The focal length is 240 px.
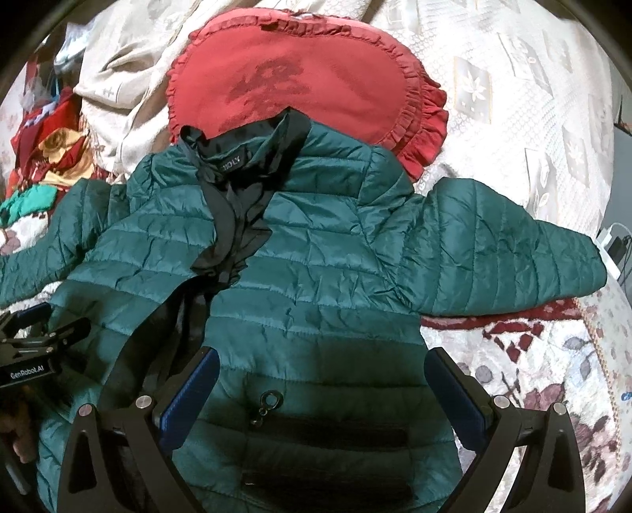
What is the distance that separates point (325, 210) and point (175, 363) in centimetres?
23.3

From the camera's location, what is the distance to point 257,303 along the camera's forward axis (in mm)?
219

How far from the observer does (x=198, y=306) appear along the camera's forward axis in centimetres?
19.7

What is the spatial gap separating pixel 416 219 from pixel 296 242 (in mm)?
152

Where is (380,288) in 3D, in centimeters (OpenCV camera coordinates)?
(6.7, 1.0, 25.7)

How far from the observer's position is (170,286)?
0.723 feet

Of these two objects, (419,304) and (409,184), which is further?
(409,184)

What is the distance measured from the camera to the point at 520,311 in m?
0.28

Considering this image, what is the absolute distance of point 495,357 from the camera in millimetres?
238

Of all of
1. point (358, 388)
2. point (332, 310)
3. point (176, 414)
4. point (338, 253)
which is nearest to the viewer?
point (176, 414)

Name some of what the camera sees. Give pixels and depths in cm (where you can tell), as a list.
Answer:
- red ruffled cushion [316,71]: 21.9 cm
- floral bedspread [553,355]

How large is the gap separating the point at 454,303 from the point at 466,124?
31.2 cm

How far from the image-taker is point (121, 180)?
33.2 cm

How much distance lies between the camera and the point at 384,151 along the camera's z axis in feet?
0.88

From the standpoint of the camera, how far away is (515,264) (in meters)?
0.25

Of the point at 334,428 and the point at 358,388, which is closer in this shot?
the point at 334,428

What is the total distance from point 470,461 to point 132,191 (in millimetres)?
569

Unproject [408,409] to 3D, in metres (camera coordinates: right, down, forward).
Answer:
(0.068, 0.098, 0.155)
